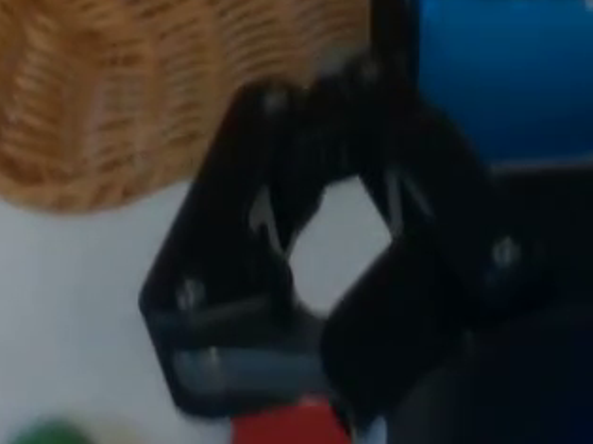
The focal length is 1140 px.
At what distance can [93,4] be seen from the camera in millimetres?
378

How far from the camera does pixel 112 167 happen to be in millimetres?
369

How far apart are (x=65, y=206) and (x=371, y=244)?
0.129 meters

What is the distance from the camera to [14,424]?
521 mm

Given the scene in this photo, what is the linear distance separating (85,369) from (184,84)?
173mm

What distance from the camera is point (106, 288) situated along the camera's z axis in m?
0.470

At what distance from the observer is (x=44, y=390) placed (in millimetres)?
508

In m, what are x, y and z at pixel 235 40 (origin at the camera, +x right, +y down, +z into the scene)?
(-0.020, -0.058, 0.368)

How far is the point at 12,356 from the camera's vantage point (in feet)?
1.628

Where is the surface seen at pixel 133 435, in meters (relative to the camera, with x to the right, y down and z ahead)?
(-0.071, 0.093, 0.522)

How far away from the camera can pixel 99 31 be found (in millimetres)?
385

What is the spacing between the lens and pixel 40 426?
1.699 ft

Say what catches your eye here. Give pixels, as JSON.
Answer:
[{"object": "blue block", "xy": [539, 50]}]

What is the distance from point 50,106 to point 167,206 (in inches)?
3.15
